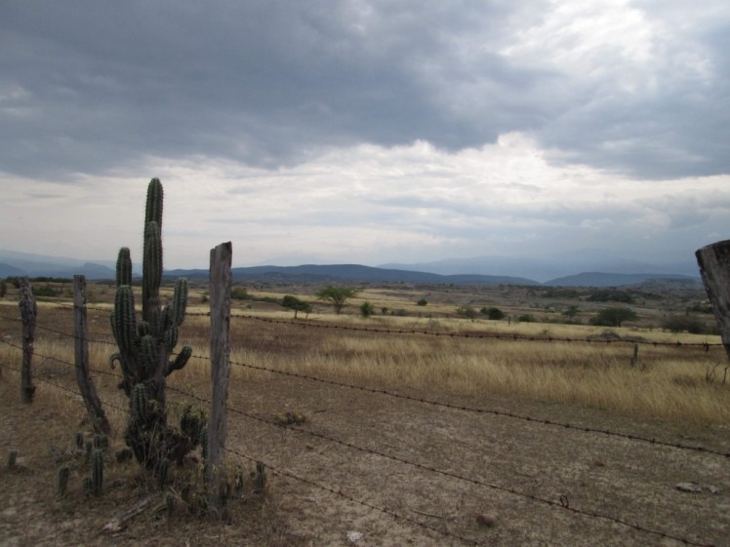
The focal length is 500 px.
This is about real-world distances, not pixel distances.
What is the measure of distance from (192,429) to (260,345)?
575 inches

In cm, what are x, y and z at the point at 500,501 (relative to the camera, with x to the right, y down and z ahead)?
(153, 258, 568)

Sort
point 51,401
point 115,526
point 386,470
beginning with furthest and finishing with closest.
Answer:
point 51,401 > point 386,470 > point 115,526

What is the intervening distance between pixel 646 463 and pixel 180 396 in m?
8.29

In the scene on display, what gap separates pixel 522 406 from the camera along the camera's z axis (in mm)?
10859

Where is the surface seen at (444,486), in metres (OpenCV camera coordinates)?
(0.96, 2.58, 6.09)

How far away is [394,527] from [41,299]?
43.2 meters

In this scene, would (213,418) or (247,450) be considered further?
(247,450)

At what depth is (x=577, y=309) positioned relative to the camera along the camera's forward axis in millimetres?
73625

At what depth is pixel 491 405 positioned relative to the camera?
10.8 m

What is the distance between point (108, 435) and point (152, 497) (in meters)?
2.44

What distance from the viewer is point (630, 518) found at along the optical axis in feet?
17.9

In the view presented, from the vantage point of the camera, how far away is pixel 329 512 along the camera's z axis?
518 centimetres

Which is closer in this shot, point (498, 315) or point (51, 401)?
point (51, 401)

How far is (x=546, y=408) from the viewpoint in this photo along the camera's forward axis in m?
10.8

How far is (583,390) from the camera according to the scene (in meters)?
11.3

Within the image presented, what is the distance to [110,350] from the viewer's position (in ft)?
46.9

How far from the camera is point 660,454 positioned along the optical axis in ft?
25.4

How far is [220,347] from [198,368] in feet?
28.4

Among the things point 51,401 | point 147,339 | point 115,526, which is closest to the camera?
point 115,526

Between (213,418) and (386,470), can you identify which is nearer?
(213,418)

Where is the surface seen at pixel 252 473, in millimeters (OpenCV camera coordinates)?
(-1226, 2175, 5473)

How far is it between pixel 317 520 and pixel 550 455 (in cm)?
407
